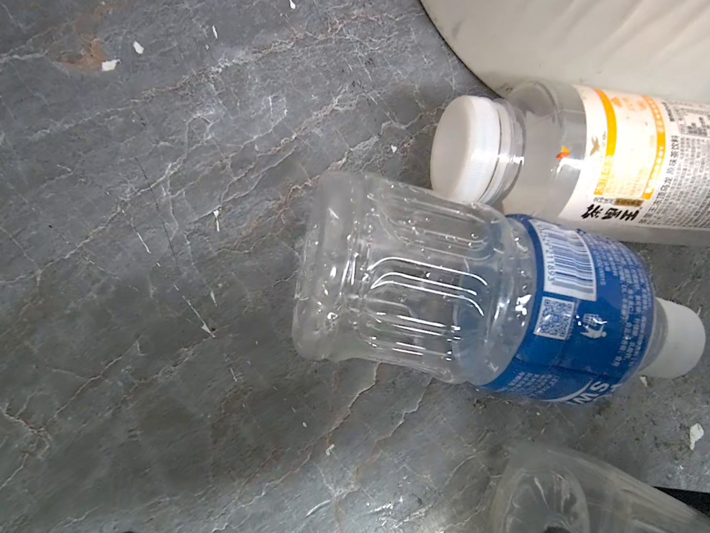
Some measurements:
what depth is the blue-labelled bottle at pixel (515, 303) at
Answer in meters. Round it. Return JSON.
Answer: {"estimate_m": 0.14}
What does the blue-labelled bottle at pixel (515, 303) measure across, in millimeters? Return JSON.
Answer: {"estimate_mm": 59}
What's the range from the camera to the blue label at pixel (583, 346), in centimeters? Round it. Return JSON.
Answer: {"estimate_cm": 14}
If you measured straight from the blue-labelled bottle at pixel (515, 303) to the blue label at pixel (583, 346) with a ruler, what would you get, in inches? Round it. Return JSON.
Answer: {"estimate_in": 1}
